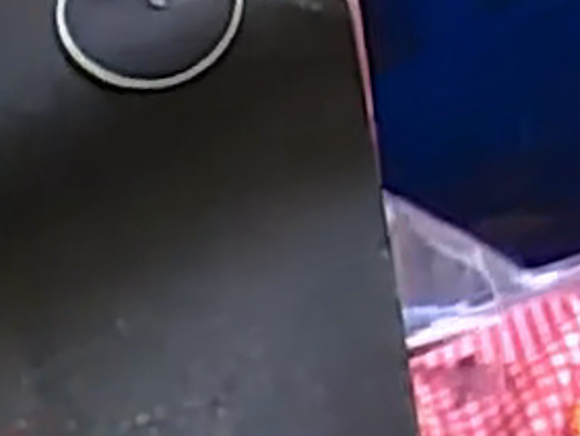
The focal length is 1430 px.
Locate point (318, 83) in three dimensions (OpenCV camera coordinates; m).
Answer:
(0.008, -0.039, 0.419)

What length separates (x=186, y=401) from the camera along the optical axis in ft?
1.202

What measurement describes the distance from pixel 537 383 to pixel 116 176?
0.151 meters

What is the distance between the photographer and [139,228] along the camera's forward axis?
39.5 centimetres

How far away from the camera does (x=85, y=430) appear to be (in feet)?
1.180

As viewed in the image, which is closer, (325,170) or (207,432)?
(207,432)

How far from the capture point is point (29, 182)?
0.398 m

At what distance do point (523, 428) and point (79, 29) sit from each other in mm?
182

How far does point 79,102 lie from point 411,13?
52.1 cm

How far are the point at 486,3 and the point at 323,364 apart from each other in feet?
1.882

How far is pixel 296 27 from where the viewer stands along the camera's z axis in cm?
42.4

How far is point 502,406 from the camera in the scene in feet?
1.508

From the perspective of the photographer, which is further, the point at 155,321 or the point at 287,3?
the point at 287,3

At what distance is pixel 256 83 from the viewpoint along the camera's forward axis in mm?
416

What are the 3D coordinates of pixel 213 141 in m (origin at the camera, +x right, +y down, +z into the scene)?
(-0.022, -0.022, 0.410)

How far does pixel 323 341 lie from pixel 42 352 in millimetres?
74

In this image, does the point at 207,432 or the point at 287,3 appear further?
the point at 287,3

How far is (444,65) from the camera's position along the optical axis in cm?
94.5

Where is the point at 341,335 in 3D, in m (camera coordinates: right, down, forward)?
(0.014, 0.031, 0.382)

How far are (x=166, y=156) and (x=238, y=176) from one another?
0.021 meters

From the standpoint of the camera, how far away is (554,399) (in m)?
0.453
